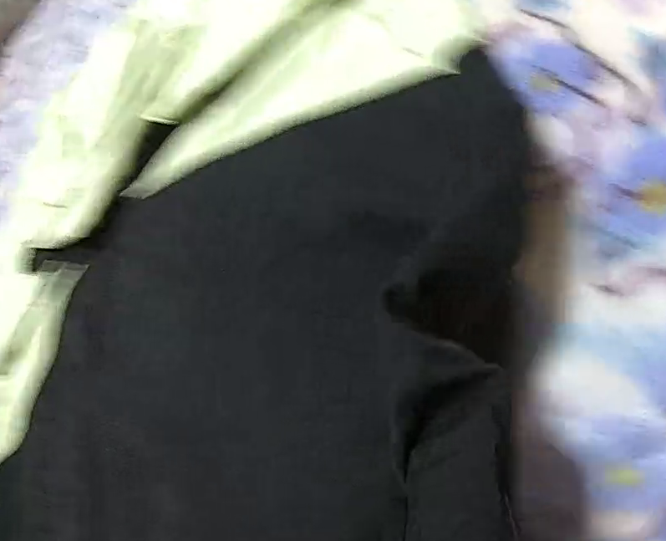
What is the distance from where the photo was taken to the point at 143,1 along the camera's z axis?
17.82 inches

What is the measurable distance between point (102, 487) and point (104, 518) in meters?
0.020

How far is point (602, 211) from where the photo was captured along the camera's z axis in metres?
0.155

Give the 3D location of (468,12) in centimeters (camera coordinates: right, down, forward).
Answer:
(5.5, -12.2, 21.2)

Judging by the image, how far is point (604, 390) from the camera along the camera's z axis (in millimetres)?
141

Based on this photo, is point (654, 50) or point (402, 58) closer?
point (654, 50)

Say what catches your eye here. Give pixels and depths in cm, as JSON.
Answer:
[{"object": "pale green garment", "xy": [245, 44], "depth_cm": 28.4}]

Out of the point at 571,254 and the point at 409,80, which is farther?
the point at 409,80

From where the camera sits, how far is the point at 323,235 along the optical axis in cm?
21.5

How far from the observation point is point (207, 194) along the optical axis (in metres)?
0.275

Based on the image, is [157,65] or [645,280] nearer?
[645,280]

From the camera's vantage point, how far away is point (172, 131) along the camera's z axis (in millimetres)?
330

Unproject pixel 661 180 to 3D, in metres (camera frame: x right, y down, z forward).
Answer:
(0.107, -0.035, 0.145)

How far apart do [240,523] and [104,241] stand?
23.6 centimetres

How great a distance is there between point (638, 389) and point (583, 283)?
39 mm

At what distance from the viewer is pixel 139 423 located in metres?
0.272

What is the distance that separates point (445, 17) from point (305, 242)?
12.1 centimetres

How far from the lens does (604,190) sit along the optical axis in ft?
0.514
